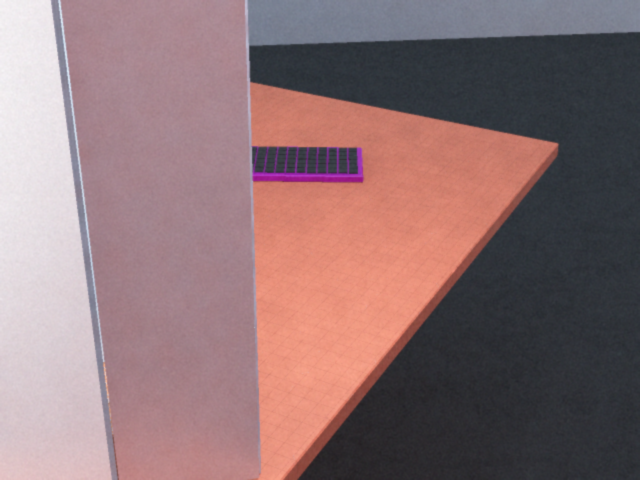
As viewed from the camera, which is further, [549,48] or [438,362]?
[549,48]

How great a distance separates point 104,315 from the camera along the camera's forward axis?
94.4 cm

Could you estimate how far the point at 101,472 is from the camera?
1033 millimetres

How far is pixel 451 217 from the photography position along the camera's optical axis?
5.400 feet

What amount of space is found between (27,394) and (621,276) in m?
2.08

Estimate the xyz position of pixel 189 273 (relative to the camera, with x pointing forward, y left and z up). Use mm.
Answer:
(946, 126, -32)

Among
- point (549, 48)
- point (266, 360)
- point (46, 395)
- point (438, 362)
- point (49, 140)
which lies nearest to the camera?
point (49, 140)

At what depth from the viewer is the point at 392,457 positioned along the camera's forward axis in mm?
2077

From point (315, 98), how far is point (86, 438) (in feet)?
4.11

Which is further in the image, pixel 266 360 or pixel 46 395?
pixel 266 360

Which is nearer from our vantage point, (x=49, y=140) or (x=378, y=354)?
(x=49, y=140)

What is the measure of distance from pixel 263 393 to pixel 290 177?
0.61m

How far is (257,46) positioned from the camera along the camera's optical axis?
4519 mm

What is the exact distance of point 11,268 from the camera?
0.93 meters

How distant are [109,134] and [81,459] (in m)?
0.37

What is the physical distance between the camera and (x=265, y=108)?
6.813ft

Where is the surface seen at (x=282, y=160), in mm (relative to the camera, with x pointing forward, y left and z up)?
(1803, 69, 147)

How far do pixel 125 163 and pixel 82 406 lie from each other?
0.27 metres

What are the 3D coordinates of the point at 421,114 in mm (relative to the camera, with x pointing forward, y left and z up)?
(3794, -394, 488)

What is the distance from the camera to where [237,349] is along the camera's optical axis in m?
1.00

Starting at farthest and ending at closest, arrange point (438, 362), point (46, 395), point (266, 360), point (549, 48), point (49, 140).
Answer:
1. point (549, 48)
2. point (438, 362)
3. point (266, 360)
4. point (46, 395)
5. point (49, 140)

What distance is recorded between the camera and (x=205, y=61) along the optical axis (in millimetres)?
849

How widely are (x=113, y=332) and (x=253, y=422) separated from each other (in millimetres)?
194
